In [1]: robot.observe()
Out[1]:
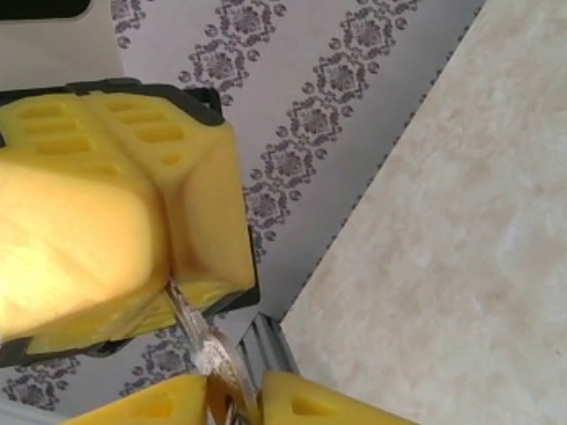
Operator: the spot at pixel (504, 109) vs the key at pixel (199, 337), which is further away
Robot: The spot at pixel (504, 109).
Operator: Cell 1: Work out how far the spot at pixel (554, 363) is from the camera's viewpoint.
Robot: 40.9cm.
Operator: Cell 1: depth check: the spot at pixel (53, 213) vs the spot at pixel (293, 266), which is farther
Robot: The spot at pixel (293, 266).
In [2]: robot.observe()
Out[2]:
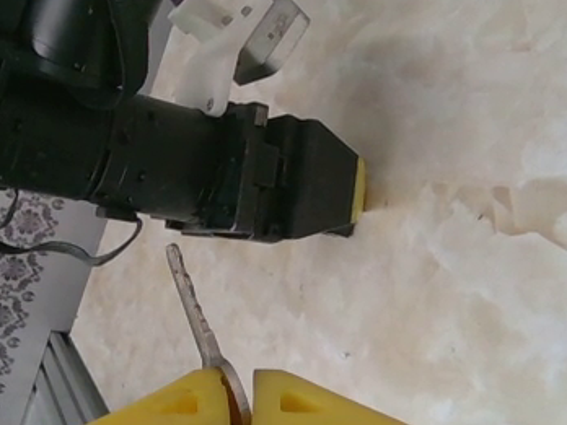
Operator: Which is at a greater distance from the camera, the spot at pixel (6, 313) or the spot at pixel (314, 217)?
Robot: The spot at pixel (6, 313).
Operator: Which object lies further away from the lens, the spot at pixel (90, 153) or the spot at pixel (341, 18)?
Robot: The spot at pixel (341, 18).
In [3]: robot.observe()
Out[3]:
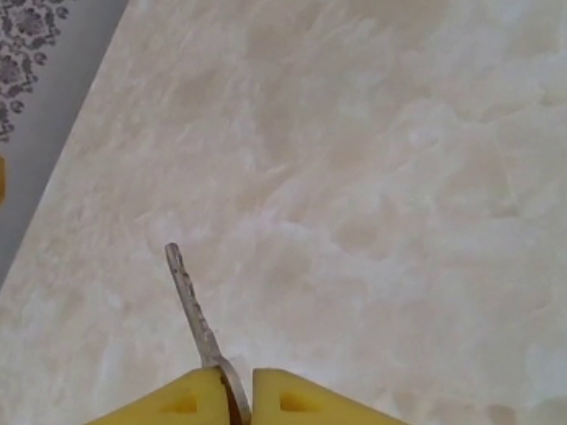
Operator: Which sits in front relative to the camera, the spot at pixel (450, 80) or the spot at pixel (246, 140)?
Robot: The spot at pixel (450, 80).
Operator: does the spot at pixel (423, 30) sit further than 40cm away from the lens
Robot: Nope.
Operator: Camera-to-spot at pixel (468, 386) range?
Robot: 22.0cm.
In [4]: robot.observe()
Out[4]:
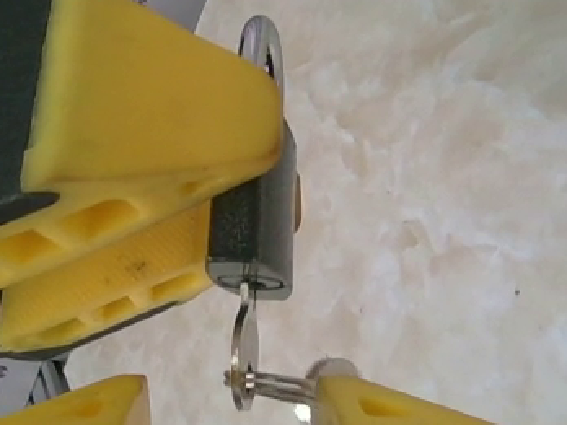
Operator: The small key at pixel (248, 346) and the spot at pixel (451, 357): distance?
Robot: 17.5cm.
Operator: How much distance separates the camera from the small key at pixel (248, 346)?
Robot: 10.8cm.
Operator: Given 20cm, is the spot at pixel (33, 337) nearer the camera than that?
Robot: Yep.
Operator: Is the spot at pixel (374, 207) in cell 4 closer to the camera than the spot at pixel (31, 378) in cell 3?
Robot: Yep.
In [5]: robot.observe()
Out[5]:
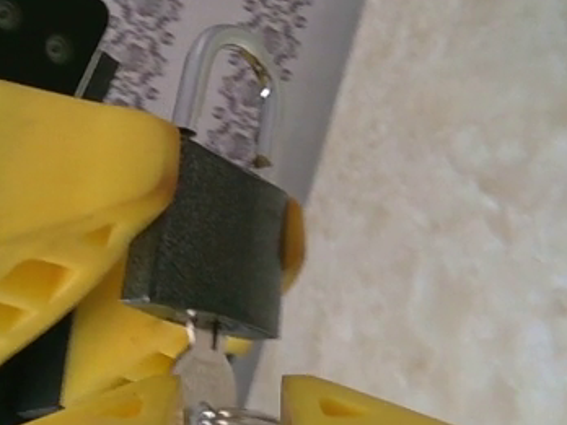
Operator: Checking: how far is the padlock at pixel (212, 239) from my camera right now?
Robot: 10.6cm.
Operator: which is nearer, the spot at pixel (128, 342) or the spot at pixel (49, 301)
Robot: The spot at pixel (49, 301).
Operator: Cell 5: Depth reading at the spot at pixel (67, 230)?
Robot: 9.7cm.
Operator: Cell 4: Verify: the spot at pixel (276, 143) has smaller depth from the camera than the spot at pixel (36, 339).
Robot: Yep.
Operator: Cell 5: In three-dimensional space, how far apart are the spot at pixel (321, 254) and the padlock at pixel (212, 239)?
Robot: 47.7cm.
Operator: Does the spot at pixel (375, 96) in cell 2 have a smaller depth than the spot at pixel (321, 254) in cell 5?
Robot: Yep.
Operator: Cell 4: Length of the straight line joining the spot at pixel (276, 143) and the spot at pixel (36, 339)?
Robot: 7.0cm.
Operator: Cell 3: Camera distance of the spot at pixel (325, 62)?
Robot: 35.1cm.
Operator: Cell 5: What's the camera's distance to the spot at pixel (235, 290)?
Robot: 10.7cm.
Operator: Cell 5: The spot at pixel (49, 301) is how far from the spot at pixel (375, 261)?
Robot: 38.4cm.
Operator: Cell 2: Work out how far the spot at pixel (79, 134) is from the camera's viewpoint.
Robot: 25.3cm.
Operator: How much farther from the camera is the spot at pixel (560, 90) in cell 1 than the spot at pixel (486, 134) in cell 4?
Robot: 23.8cm.
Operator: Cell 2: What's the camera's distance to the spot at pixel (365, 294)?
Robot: 34.9cm.
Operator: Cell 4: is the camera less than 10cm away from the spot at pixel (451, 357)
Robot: Nope.
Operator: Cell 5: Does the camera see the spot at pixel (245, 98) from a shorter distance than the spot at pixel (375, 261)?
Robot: Nope.
